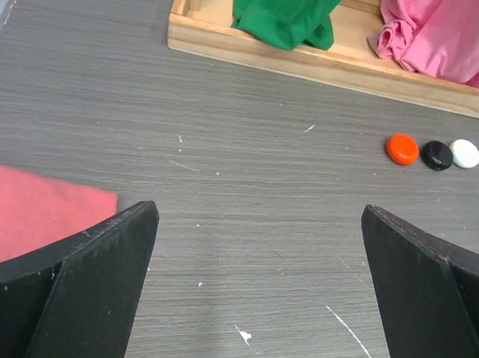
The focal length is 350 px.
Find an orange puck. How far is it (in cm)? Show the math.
Pixel: (402, 148)
Endpoints: (393, 135), (412, 163)
Apparent span = √((412 - 393)² + (163 - 135)²) = 34 px
Actual span ≈ 4.8 cm
Depth = focal length × actual span / apparent span = 350 × 4.8 / 34 = 49.4 cm
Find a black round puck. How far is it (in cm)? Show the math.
Pixel: (436, 152)
Endpoints: (426, 145), (448, 167)
Apparent span = √((448 - 426)² + (167 - 145)²) = 31 px
Actual span ≈ 4.6 cm
Depth = focal length × actual span / apparent span = 350 × 4.6 / 31 = 51.9 cm
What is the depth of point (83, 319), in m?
0.088
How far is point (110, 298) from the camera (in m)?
0.104
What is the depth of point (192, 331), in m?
0.344
